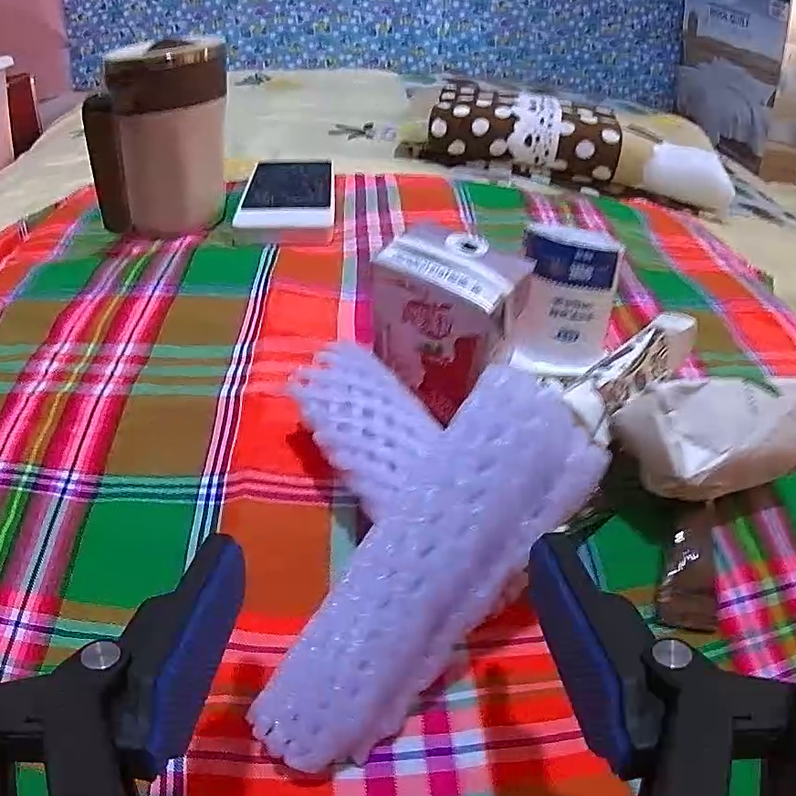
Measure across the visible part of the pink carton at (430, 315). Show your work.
True size ~ 5.3 cm
Edges: (371, 287), (500, 349)
Apparent size = sqrt((500 - 371)**2 + (349 - 287)**2) = 143 px
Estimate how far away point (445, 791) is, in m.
0.125
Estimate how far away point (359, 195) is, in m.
0.419
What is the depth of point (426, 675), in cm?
12.6
